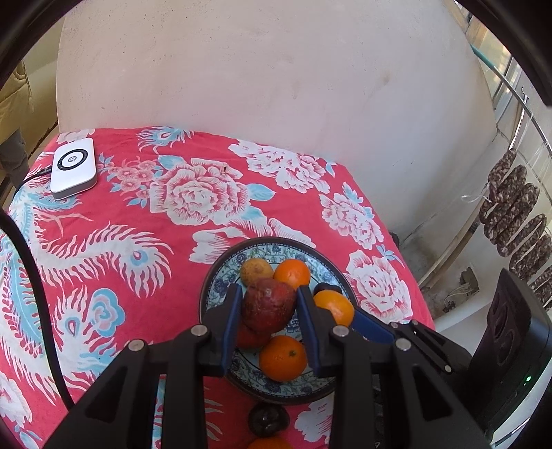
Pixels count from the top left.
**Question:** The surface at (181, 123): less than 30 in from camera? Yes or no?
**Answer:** yes

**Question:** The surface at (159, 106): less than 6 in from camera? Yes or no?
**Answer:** no

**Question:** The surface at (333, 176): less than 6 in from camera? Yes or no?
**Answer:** no

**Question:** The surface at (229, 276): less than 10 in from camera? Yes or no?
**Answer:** yes

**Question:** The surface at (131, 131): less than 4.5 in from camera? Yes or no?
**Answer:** no

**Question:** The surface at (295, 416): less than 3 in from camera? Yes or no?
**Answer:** no

